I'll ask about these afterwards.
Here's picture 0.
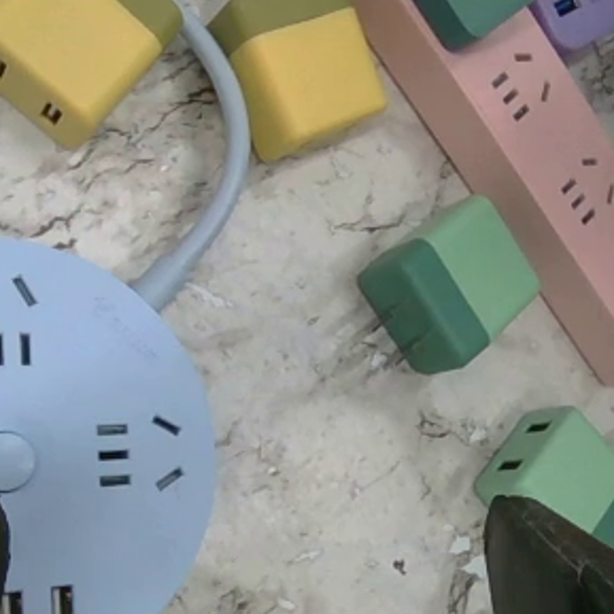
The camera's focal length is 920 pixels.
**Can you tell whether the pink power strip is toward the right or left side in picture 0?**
Right.

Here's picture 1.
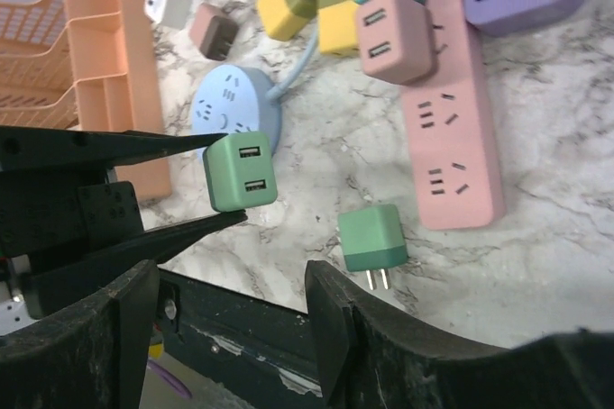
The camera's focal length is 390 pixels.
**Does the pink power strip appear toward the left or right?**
Right.

